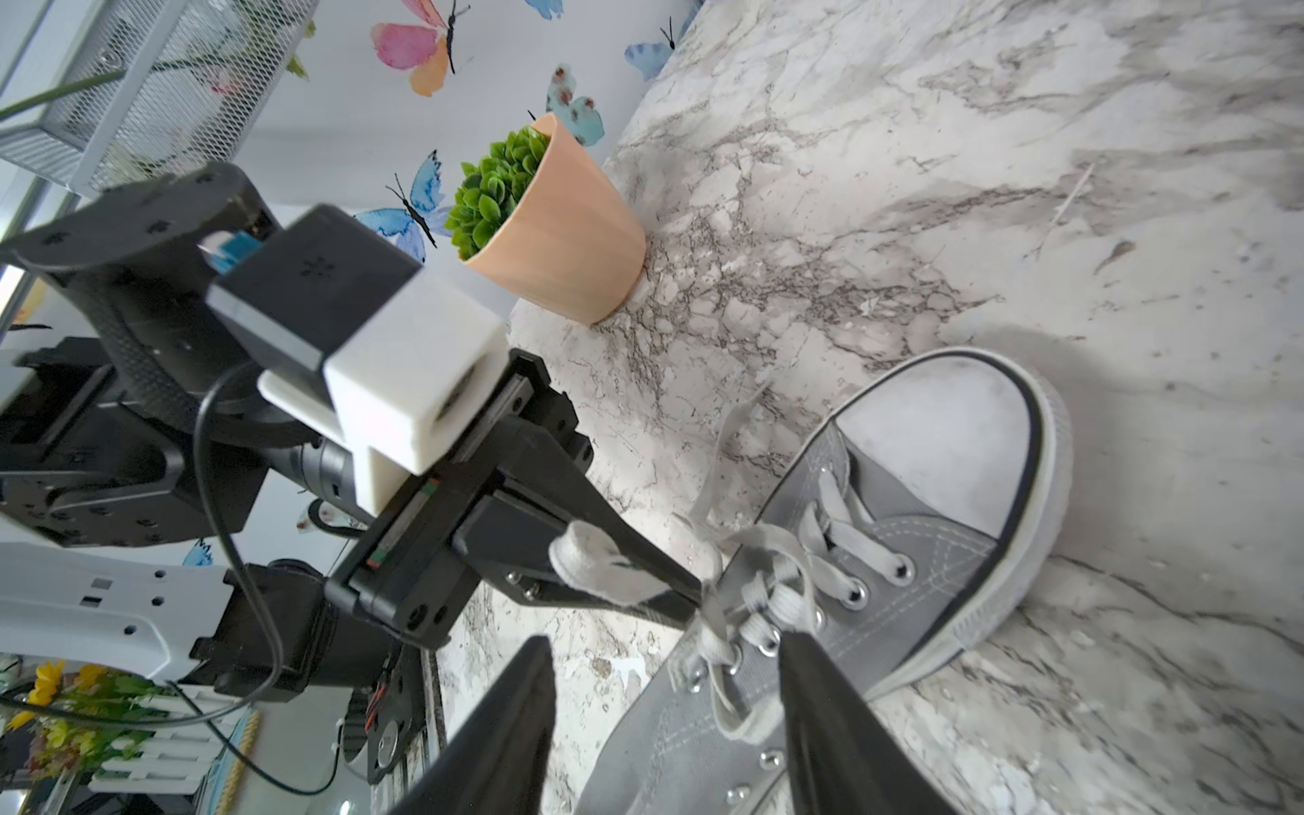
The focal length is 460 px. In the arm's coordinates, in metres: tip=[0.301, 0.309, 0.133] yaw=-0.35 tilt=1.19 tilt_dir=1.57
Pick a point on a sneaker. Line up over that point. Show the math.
Sneaker: pixel (894, 547)
Going straight down, the gripper lands at: (873, 702)
Offset right in the image ≈ 0.032 m
Offset up in the image ≈ 0.037 m
Image right, in the arm's axes = (cos(yaw), sin(yaw)) = (cos(-0.35), sin(-0.35)) = (0.939, -0.343)
Image up, in the arm's axes = (-sin(yaw), cos(yaw)) = (0.343, 0.939)
Move = offset right × image right + offset up × image up = 0.032 × (0.939, -0.343) + 0.037 × (0.343, 0.939) = (0.043, 0.024) m
Goal = tip + move = (0.301, 0.309) + (0.043, 0.024) = (0.344, 0.333) m
Length of the move = √(0.043² + 0.024²) = 0.049 m
Already lined up (within 0.02 m)? 0.049 ≥ 0.02, so no
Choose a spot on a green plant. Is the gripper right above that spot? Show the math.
Green plant: pixel (491, 191)
Going straight down, the gripper lands at: (873, 702)
Offset right in the image ≈ -0.179 m
Offset up in the image ≈ 0.336 m
Image right, in the arm's axes = (cos(yaw), sin(yaw)) = (cos(-0.35), sin(-0.35)) = (0.939, -0.343)
Image up, in the arm's axes = (-sin(yaw), cos(yaw)) = (0.343, 0.939)
Move = offset right × image right + offset up × image up = -0.179 × (0.939, -0.343) + 0.336 × (0.343, 0.939) = (-0.053, 0.377) m
Goal = tip + move = (0.301, 0.309) + (-0.053, 0.377) = (0.248, 0.686) m
Length of the move = √((-0.053)² + 0.377²) = 0.381 m
Lined up (within 0.02 m)? 0.381 ≥ 0.02, so no
